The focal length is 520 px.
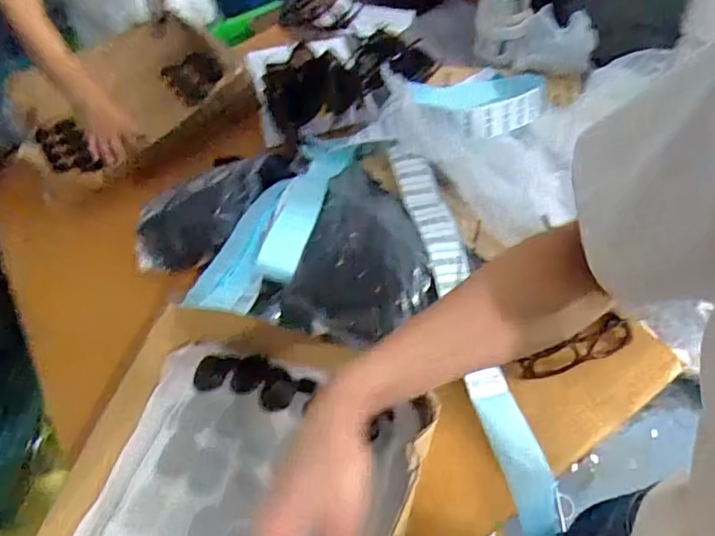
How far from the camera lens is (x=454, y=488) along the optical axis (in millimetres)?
556

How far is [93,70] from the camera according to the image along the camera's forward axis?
35.21 inches

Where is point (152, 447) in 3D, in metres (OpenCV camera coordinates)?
(-0.229, 0.200, 0.575)

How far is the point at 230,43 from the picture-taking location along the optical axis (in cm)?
108.2

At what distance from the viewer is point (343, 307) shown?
0.646 meters

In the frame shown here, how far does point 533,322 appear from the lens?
0.374 metres

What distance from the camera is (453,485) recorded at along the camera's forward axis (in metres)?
0.558

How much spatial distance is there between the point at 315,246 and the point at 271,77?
1.271ft

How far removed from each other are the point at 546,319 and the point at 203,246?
1.609 feet

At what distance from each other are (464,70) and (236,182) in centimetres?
50.1

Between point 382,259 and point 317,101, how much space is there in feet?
1.316

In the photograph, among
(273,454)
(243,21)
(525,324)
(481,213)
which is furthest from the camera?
(243,21)

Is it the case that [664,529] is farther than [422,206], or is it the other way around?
[422,206]

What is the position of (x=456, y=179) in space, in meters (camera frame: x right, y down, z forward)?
(0.137, -0.123, 0.715)

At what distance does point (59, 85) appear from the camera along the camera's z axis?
90.8 centimetres

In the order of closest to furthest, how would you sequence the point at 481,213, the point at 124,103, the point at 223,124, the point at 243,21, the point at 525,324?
the point at 525,324
the point at 481,213
the point at 223,124
the point at 124,103
the point at 243,21

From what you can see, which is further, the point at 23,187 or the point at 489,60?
the point at 489,60

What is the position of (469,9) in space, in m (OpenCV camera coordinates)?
(0.216, -0.496, 0.992)

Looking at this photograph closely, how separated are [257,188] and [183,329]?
0.240 metres

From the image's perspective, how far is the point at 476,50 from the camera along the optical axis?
0.932m

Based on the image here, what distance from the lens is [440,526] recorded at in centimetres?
53.4

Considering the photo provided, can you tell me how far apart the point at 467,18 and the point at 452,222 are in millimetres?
540

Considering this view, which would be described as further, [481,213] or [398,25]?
[398,25]
